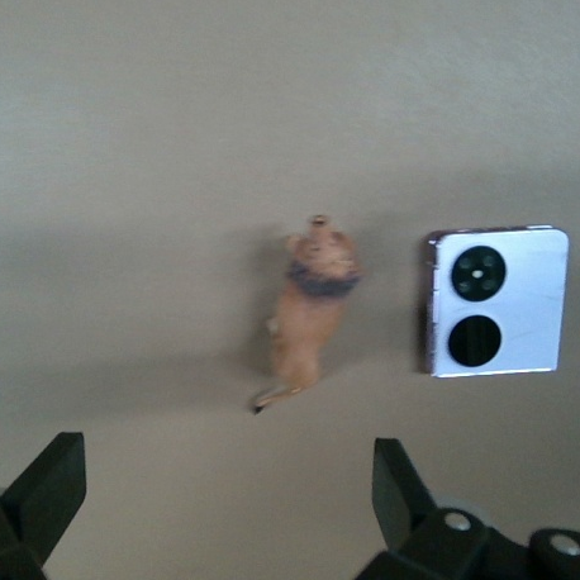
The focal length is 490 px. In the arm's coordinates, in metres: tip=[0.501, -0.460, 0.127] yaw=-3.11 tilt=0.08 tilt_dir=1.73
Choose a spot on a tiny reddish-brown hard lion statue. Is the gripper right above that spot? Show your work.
Tiny reddish-brown hard lion statue: pixel (323, 272)
Where the gripper would land: (241, 347)
Offset right in the picture ~ 0.039 m
Offset up in the picture ~ 0.056 m
Picture right, in the arm's axes = (cos(yaw), sin(yaw)) = (cos(-3.11), sin(-3.11)) = (-1.000, -0.032)
Picture up, in the arm's axes = (-sin(yaw), cos(yaw)) = (0.032, -1.000)
Move = offset right * picture right + offset up * picture up = 0.039 * (-1.000, -0.032) + 0.056 * (0.032, -1.000) = (-0.037, -0.057) m
New position = tip + move = (0.501, -0.460) + (-0.037, -0.057) = (0.464, -0.517) m
Length of the move = sqrt((-0.037)**2 + (-0.057)**2) = 0.068 m
Lined up (within 0.02 m)? 0.068 >= 0.02, so no
